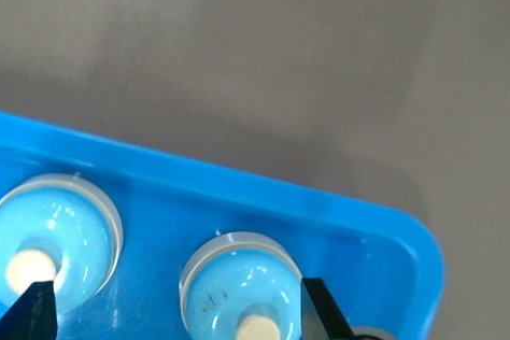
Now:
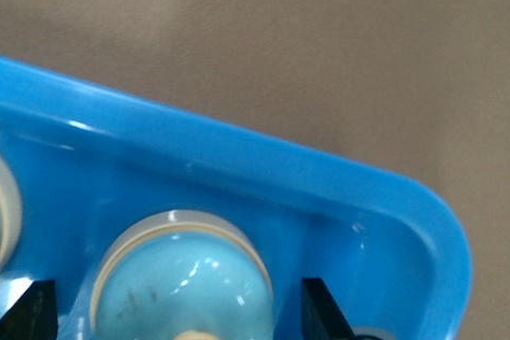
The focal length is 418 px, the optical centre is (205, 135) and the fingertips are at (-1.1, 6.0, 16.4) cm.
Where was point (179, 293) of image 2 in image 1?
[241, 291]
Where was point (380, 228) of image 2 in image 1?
[380, 242]
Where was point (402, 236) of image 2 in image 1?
[395, 249]
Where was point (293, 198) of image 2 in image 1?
[316, 223]
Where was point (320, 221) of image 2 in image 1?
[337, 236]
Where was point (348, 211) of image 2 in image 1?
[357, 231]
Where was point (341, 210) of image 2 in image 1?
[352, 230]
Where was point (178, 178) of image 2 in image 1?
[235, 210]
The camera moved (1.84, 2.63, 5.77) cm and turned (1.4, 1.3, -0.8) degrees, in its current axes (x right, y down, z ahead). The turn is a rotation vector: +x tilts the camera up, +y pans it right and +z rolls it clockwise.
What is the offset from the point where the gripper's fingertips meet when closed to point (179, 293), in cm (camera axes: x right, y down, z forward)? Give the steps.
In image 1: (241, 291)
Lens distortion: small
Without the rotation = (241, 291) rotated by (-1.4, -1.3, 0.8) degrees = (229, 303)
Disparity in x = 229 - 179 = 50 px
Pixels from centre = 229 - 205 = 24 px
Depth = (focal length × move right - pixels from centre × move ahead) / disparity = (418 × 1.84 - 24 × 5.77) / 50 = (769.12 - 138.48) / 50 = 630.64 / 50 = 12.6 cm
Right of the camera = (x - centre x) × depth / focal length = (179 - 205) × 12.6 / 418 = -0.8 cm
Down from the camera = (y - centre y) × depth / focal length = (293 - 135) × 12.6 / 418 = 4.8 cm
From the fingertips = (right, down, depth) - fingertips = (-0.8, 4.8, 12.6) - (-1.1, 6.0, 16.4) = (0.3, -1.2, -3.8) cm
Between the fingers? maybe
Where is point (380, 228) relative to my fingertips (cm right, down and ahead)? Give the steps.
In image 1: (380, 242)
Lens distortion: small
Without the rotation = (380, 242) rotated by (-1.4, -1.3, 0.8) degrees = (368, 254)
Disparity in y = 254 - 228 = 26 px
Pixels from centre = 254 - 135 = 119 px
Depth = (focal length × move down - pixels from centre × move ahead) / disparity = (418 × 2.63 - 119 × 5.77) / 26 = (1099.34 - 686.63) / 26 = 412.71 / 26 = 15.9 cm
Right of the camera = (x - centre x) × depth / focal length = (380 - 205) × 15.9 / 418 = 6.7 cm
Down from the camera = (y - centre y) × depth / focal length = (228 - 135) × 15.9 / 418 = 3.5 cm
From the fingertips = (right, down, depth) - fingertips = (6.7, 3.5, 15.9) - (-1.1, 6.0, 16.4) = (7.8, -2.5, -0.5) cm
Between the fingers? no
